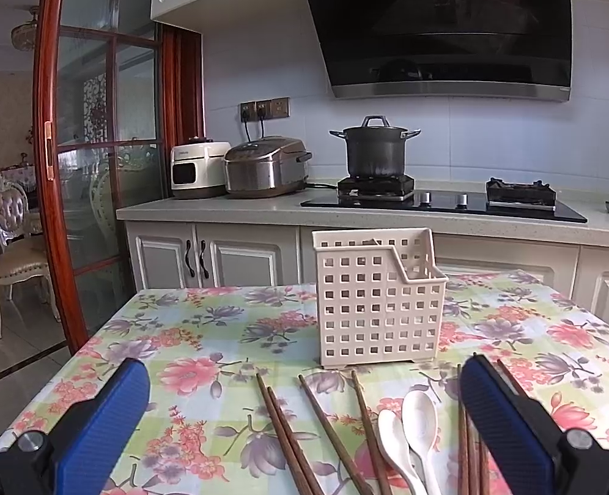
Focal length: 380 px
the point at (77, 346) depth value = 131.9cm
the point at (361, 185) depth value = 116.7cm
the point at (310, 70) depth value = 150.0cm
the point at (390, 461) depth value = 26.0cm
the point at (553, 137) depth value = 115.0cm
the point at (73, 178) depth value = 131.0cm
